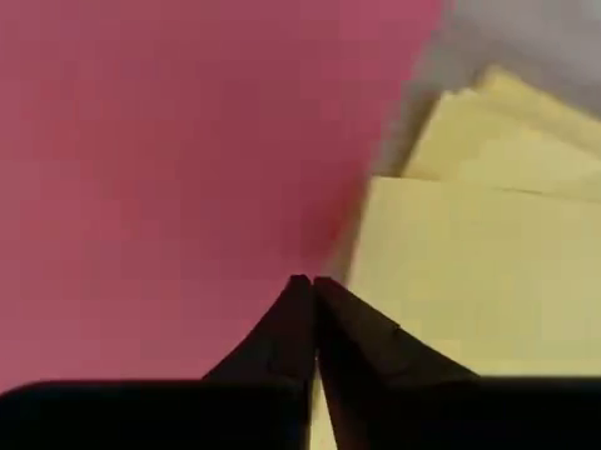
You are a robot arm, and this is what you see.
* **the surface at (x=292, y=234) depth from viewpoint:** 5 inches
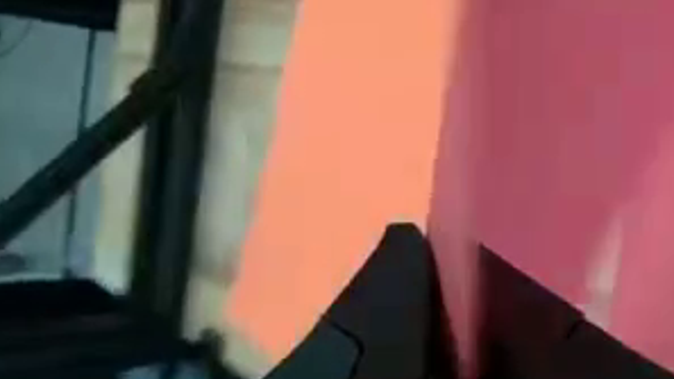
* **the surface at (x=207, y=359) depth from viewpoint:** 24 inches
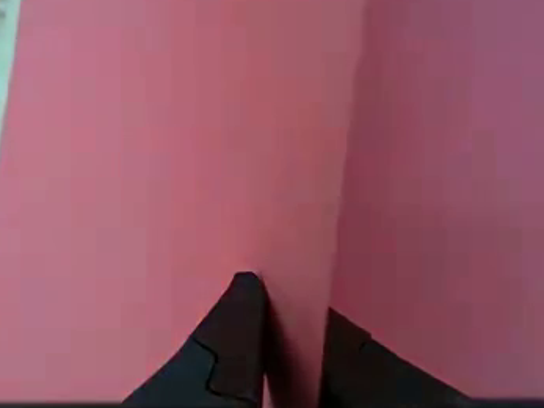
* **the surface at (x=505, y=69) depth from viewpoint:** 6 inches
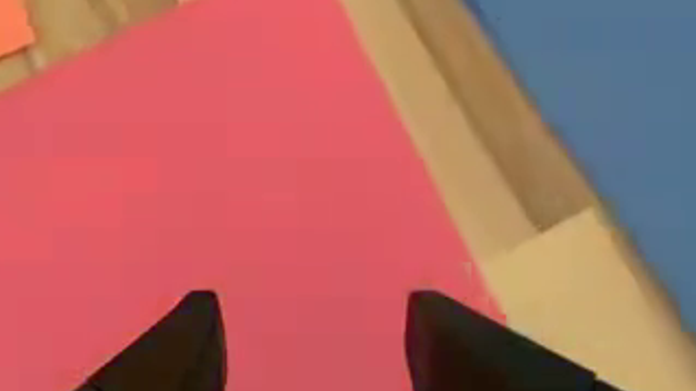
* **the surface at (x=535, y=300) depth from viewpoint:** 9 inches
